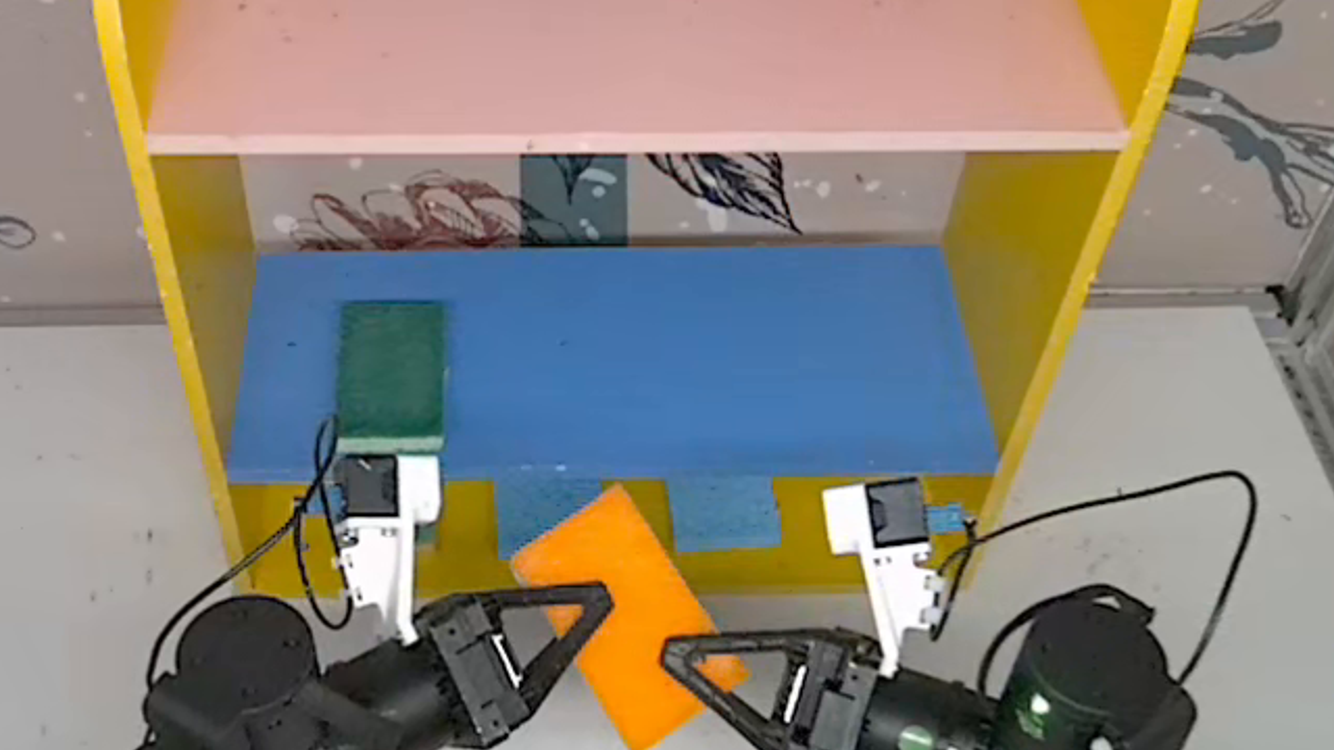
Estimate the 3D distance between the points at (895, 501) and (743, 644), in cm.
9.9
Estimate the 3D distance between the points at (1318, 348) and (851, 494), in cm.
77.1
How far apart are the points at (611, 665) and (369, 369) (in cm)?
31.7
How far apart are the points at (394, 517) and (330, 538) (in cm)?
3.2
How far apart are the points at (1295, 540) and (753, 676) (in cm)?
58.3
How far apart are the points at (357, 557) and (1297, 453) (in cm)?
80.2
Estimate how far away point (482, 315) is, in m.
1.034
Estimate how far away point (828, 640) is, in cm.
70.4
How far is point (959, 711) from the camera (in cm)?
68.6
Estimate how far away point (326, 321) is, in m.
1.033
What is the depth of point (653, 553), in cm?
74.9
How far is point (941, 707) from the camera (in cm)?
68.7
